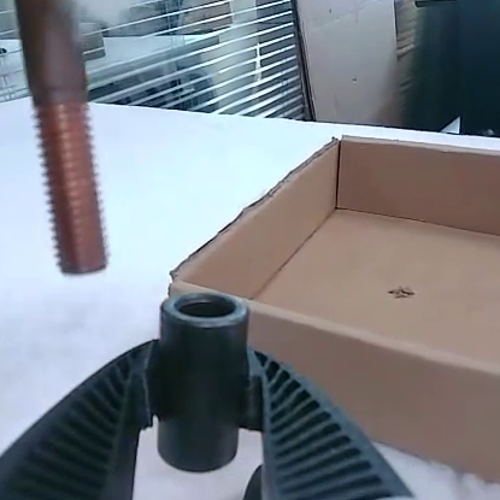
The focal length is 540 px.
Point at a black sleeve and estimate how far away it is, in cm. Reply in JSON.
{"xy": [204, 357], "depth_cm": 11.3}
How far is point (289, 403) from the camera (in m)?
0.10
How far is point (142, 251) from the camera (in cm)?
30.2
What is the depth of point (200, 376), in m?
0.11
